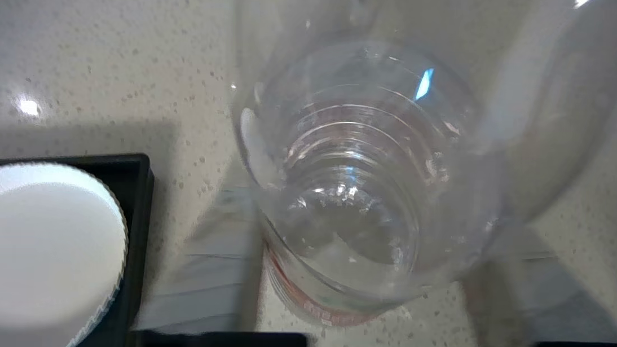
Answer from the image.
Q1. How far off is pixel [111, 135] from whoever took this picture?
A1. Depth: 0.203 m.

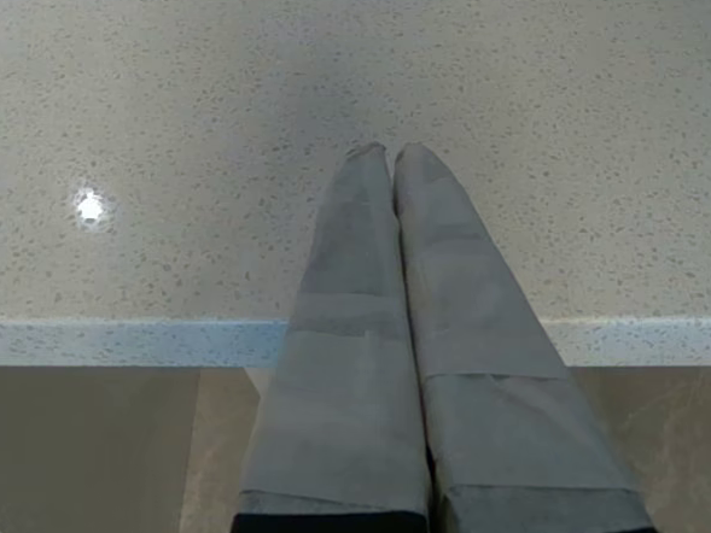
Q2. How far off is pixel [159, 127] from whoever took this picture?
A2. Depth: 0.429 m.

